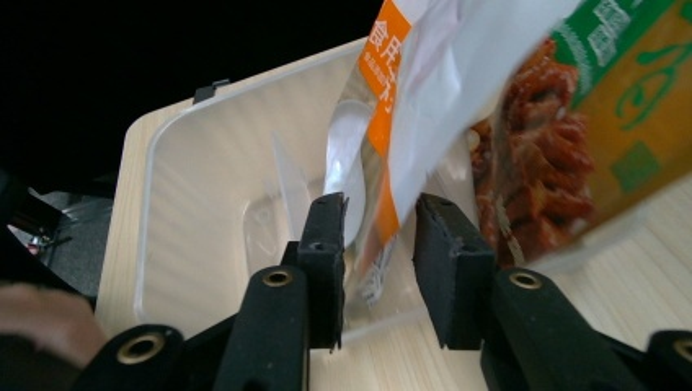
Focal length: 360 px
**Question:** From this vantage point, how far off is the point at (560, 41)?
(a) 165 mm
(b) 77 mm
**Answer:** a

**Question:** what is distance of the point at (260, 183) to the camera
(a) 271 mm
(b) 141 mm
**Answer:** a

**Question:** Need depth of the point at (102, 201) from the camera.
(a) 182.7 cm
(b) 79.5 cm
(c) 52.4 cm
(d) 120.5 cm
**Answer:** d

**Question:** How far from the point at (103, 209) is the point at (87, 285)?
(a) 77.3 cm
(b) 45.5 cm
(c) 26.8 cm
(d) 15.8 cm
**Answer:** c

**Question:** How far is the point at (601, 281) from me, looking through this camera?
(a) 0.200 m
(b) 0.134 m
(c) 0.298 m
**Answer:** a

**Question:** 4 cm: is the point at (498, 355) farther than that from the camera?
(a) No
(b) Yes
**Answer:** b

